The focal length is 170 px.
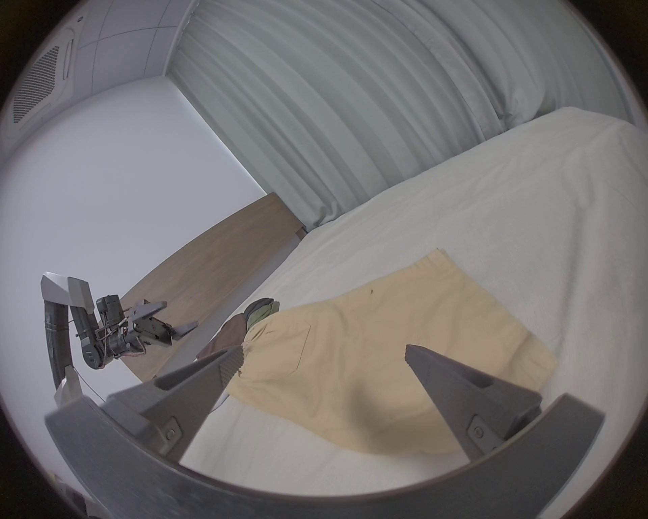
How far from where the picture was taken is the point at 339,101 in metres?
0.782

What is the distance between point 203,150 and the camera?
1112mm

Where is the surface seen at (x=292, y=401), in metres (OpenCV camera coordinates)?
(-0.039, 0.175, 0.179)

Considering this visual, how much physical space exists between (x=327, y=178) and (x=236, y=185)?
29.24 inches

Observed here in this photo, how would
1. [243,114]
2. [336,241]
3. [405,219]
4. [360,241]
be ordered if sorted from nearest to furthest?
[405,219], [360,241], [336,241], [243,114]

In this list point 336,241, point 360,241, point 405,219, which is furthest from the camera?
point 336,241

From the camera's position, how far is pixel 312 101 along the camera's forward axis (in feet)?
2.705

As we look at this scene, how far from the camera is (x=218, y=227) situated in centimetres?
103.0

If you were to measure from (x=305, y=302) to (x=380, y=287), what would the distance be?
23.2 cm

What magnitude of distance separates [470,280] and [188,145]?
1812 millimetres

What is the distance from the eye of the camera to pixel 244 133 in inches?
43.64

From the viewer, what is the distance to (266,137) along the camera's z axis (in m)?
1.087

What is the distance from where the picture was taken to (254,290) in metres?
1.059

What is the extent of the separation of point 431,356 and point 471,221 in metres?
0.321

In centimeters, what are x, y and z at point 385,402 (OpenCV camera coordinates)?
(5.5, 12.7, 12.4)

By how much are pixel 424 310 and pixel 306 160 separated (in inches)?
47.04

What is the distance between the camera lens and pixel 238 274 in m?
1.022

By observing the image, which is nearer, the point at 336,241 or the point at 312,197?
the point at 336,241

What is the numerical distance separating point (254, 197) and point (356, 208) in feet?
2.742

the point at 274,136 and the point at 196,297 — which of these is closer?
the point at 196,297

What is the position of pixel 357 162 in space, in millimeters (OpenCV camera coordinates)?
(207, -599, 982)

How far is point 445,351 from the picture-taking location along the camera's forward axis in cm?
13.8

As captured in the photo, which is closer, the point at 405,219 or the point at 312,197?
the point at 405,219
